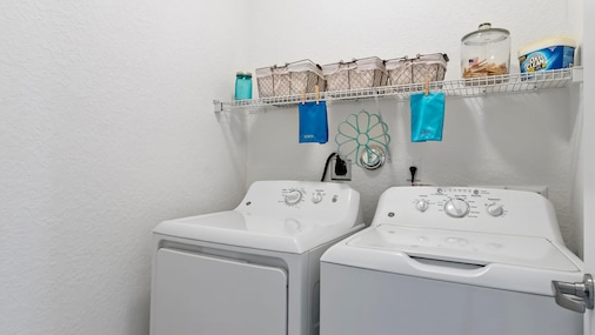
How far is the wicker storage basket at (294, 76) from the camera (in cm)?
169.5
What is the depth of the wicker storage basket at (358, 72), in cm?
158.0
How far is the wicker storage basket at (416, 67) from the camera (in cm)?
145.9
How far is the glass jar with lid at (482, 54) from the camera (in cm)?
134.3
